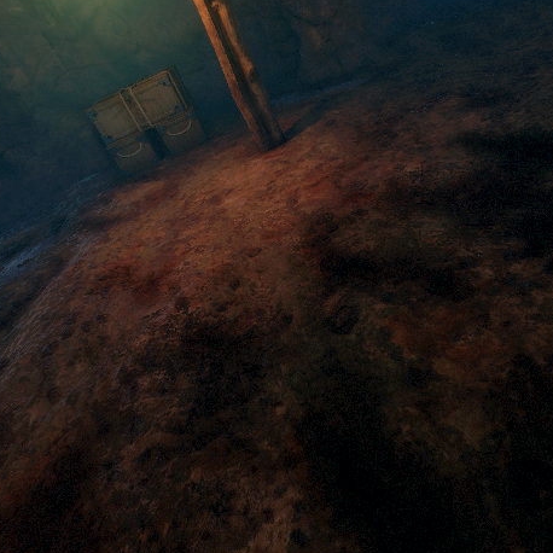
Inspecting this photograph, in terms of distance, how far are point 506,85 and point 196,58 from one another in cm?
923

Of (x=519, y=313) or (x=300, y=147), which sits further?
(x=300, y=147)

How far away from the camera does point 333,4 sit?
833 centimetres

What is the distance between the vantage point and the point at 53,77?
1118cm

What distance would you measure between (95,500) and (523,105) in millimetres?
5674

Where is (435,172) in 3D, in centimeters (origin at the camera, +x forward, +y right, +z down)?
(422, 179, -119)

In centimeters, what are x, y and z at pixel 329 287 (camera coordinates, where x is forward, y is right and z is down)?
(346, 47, 8)

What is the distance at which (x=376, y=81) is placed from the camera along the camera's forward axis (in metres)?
7.63

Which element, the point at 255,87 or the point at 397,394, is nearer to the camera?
the point at 397,394

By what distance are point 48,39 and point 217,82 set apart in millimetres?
4779

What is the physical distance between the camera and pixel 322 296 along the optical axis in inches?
134

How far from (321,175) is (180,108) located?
16.6ft

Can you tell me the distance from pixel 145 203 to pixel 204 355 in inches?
183

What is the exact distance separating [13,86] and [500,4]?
1314 cm

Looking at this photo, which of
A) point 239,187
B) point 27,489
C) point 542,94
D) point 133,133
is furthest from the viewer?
point 133,133

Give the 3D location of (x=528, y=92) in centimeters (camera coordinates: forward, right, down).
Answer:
(460, 316, -232)

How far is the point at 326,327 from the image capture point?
3.09m

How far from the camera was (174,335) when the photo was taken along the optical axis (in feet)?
12.3

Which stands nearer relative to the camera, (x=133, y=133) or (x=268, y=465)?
(x=268, y=465)

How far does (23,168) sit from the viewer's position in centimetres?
1106

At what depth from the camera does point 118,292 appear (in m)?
4.70

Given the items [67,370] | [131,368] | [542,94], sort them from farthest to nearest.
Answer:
[542,94], [67,370], [131,368]

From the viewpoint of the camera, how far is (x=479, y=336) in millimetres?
2423
